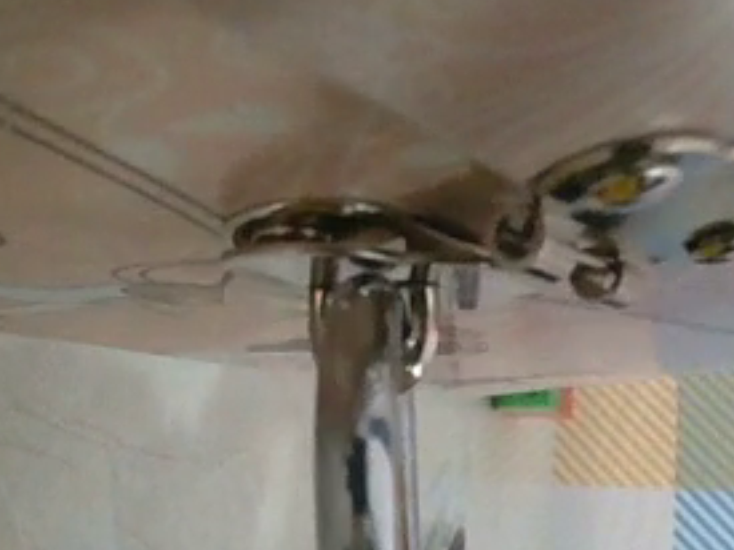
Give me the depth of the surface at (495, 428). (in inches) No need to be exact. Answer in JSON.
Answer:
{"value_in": 21}
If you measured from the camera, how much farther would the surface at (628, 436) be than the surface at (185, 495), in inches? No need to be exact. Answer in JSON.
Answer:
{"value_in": 19}
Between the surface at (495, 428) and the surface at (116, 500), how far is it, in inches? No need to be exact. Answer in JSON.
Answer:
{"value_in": 13}
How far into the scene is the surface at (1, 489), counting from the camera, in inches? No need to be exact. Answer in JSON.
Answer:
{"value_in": 7}
